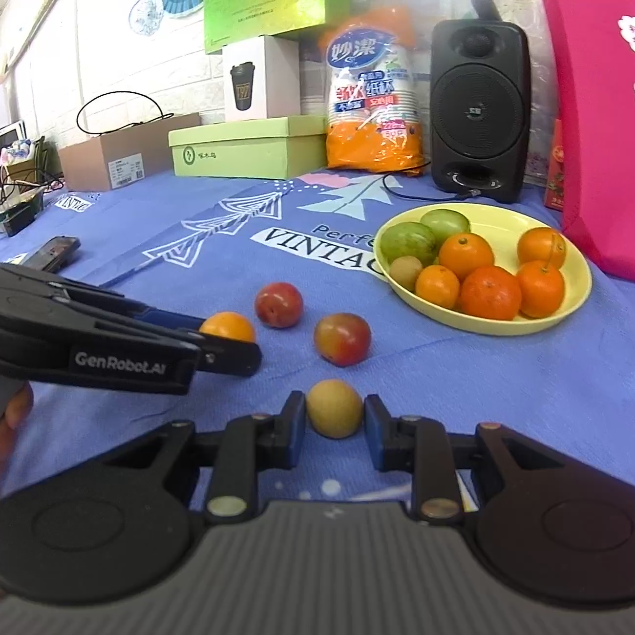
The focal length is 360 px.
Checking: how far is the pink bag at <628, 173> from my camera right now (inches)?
9.0 in
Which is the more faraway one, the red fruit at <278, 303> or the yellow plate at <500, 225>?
the yellow plate
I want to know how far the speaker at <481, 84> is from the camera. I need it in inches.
13.2 in
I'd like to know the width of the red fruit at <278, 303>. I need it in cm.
3.2 cm
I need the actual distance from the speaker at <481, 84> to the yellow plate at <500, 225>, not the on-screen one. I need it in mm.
178 mm
